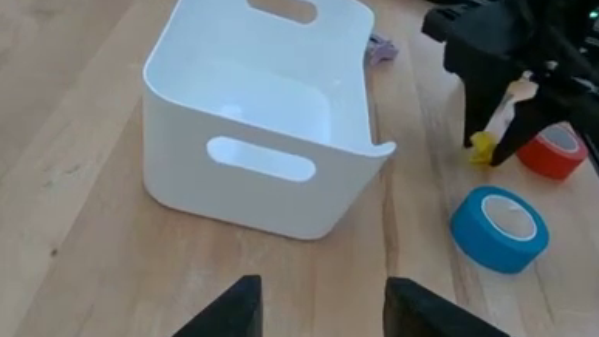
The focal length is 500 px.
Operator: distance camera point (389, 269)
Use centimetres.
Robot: 32 cm.
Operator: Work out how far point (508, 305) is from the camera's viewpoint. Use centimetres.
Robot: 33 cm.
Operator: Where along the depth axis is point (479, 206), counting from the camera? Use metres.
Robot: 0.36 m.
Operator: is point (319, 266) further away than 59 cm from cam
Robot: No.
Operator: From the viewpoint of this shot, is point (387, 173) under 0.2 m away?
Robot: No.
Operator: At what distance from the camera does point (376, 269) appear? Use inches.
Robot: 12 in.
